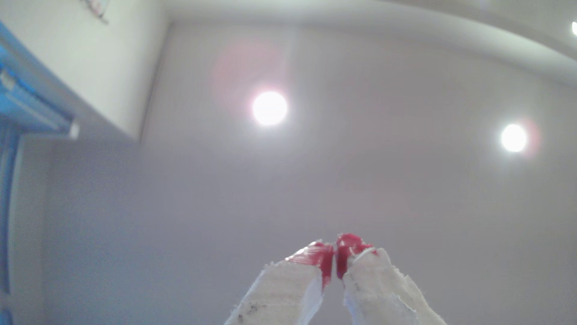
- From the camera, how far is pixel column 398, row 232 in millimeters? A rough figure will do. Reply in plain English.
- Roughly 693 mm.
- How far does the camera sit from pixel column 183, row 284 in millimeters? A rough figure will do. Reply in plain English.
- Its depth is about 666 mm.
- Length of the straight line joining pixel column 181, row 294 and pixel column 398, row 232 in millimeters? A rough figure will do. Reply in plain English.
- Roughly 444 mm.
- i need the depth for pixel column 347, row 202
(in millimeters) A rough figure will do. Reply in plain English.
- I'd say 698 mm.
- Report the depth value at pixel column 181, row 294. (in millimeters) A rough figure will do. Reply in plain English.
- 663 mm or so.
